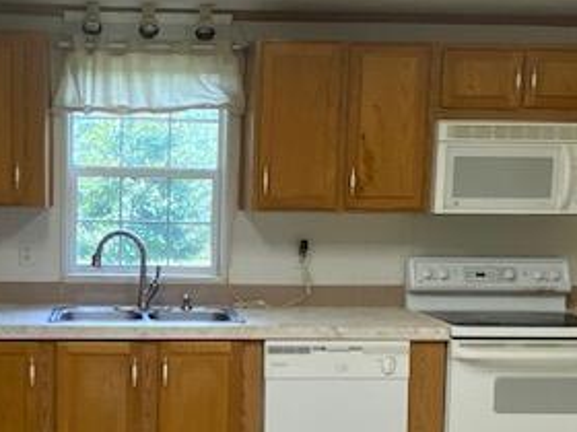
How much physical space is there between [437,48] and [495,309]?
1.25 meters

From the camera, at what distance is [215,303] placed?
3965mm

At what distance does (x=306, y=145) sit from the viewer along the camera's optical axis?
3.76 meters

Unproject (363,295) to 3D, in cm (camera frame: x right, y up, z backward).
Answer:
(35, -38, -412)

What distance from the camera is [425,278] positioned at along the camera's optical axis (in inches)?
161

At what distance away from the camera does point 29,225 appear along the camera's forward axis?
151 inches

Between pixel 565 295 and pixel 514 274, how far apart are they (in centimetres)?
29

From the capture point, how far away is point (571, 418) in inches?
144

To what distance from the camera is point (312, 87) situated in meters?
3.75

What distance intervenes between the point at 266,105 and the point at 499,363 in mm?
1449

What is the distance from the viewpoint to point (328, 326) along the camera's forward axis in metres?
3.53

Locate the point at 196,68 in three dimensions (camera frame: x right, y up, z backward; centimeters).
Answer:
(-41, 65, -381)

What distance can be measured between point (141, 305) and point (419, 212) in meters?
1.33

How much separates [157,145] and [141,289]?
2.27 ft

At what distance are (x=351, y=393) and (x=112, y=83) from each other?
169 cm

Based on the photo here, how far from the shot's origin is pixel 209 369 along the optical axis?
3.42m

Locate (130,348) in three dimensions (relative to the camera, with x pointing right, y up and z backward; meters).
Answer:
(-0.63, -0.53, -3.35)

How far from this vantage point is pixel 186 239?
13.2 feet

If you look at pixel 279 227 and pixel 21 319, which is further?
pixel 279 227

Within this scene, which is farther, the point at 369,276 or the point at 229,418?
the point at 369,276
